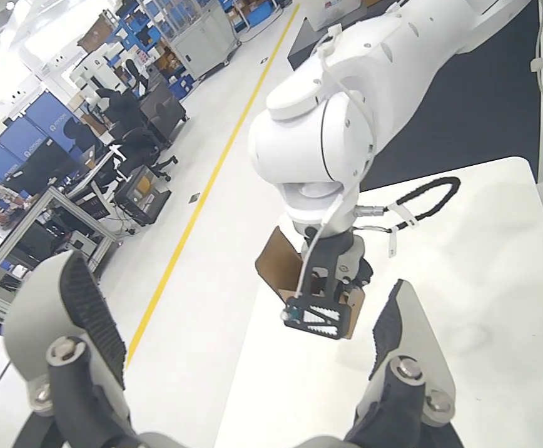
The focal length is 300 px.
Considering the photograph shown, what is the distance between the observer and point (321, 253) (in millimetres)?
342

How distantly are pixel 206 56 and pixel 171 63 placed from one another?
7.243ft

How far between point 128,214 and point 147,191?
329 millimetres

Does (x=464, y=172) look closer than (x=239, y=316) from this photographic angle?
Yes

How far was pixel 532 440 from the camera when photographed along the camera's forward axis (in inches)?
14.50

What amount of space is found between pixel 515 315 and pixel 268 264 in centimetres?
40.9

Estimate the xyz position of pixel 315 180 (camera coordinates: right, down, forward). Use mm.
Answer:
(41, -40, 297)

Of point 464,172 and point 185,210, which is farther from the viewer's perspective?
point 185,210

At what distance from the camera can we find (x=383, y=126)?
30.6 cm

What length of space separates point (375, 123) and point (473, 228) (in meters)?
0.45

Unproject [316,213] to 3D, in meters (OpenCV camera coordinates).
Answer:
(0.046, -0.010, 0.324)

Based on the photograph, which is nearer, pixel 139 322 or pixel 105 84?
pixel 139 322

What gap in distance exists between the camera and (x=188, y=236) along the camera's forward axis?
251.5 cm

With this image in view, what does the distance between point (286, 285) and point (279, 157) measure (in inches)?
7.90

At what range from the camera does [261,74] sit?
4.20 meters

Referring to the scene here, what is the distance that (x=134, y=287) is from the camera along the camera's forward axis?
243.9cm

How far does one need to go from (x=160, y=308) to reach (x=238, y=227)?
0.83 meters

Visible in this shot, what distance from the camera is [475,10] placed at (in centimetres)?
34.1

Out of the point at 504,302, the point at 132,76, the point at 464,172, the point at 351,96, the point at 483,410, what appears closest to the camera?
the point at 351,96

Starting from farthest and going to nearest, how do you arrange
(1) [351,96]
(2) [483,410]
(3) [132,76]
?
1. (3) [132,76]
2. (2) [483,410]
3. (1) [351,96]

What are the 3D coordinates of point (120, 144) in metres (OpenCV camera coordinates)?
(-1.894, -1.016, 3.697)

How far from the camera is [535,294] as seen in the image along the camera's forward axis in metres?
0.49

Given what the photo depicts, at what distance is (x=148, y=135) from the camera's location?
11.916 feet
